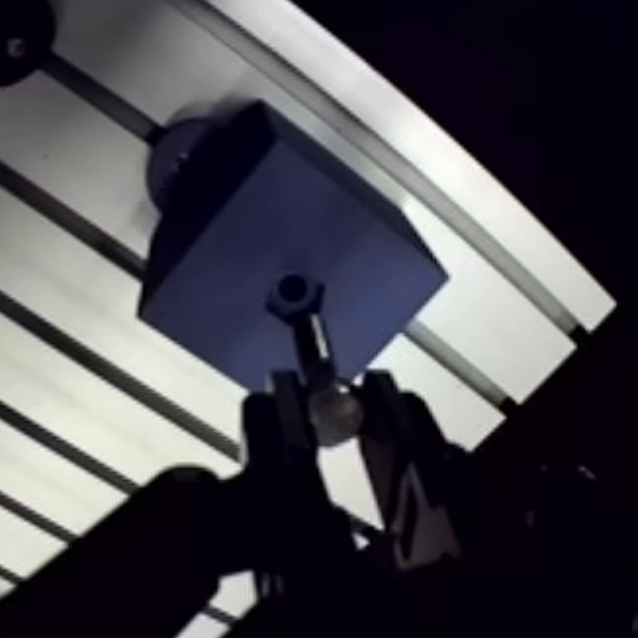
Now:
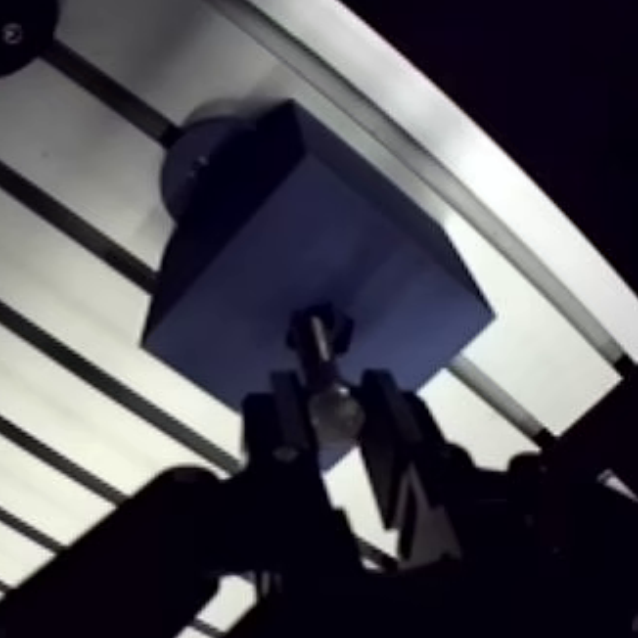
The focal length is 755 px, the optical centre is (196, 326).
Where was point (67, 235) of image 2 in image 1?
[62, 228]
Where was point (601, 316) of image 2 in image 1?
[552, 287]
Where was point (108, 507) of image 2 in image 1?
[103, 487]
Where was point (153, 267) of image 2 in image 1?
[142, 254]
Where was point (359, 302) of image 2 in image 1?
[329, 269]
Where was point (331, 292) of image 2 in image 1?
[303, 268]
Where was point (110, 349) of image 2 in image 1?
[104, 333]
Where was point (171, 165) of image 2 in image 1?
[156, 161]
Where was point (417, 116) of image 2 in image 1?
[375, 111]
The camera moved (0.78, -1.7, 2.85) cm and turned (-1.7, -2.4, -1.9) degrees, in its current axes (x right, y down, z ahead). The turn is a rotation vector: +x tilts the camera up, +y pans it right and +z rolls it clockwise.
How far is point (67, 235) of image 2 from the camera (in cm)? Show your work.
Same point in image 1: (62, 228)
Lens distortion: small
Without the rotation = (62, 228) rotated by (1.7, 2.4, 1.9) degrees = (98, 202)
Parallax in y = 202 − 235 = -33 px
Pixels from centre = 202 − 326 = -124 px
Depth = (focal length × move down − pixels from centre × move ahead) ÷ parallax = (755 × (-1.7) − (-124) × 2.85) ÷ (-33) = (-1283.5 − (-353.4)) ÷ (-33) = -930.1 ÷ (-33) = 28.2 cm
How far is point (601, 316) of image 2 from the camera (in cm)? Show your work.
Same point in image 1: (552, 287)
Lens distortion: too large to triangulate
Depth ≈ 28.0 cm
